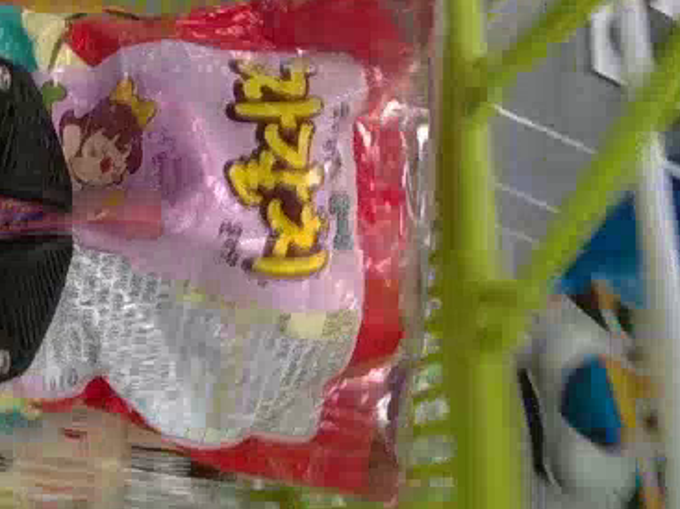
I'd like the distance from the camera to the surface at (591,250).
47.7 cm
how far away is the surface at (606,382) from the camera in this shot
42.5 cm
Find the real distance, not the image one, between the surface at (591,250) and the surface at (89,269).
36.6 cm
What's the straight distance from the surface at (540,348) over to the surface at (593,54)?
179.7 cm
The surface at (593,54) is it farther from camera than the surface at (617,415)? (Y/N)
Y
